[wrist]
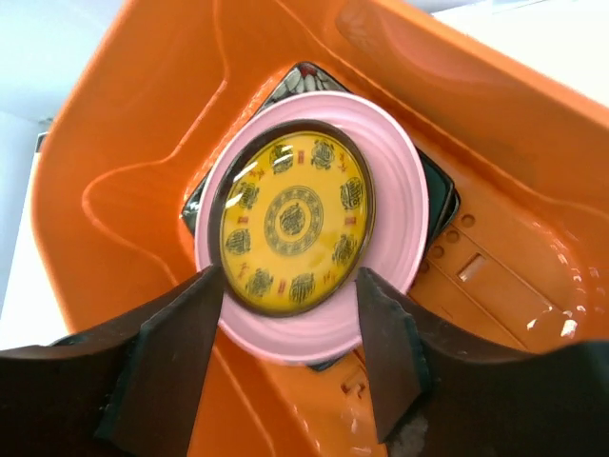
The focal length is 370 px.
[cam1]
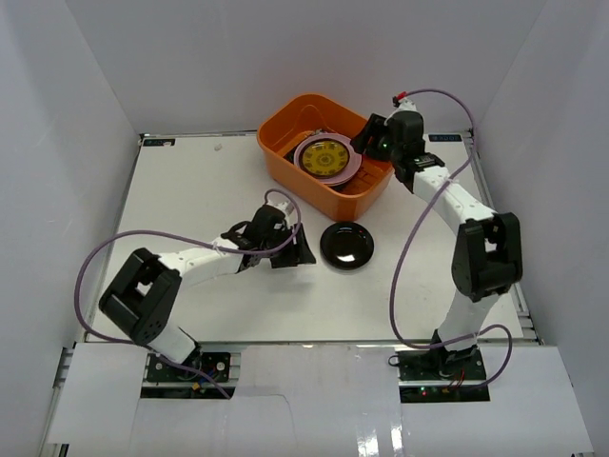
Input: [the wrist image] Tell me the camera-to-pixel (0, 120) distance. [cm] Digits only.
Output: 66.0
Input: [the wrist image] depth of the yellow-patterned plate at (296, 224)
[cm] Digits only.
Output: 28.5
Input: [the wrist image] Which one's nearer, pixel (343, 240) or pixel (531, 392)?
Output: pixel (531, 392)
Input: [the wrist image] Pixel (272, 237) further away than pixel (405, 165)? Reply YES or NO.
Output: YES
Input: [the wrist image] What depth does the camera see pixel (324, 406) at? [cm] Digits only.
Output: 30.6
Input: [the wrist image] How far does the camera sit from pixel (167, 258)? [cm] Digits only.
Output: 37.8
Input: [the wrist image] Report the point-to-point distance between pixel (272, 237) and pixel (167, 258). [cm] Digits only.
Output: 14.3
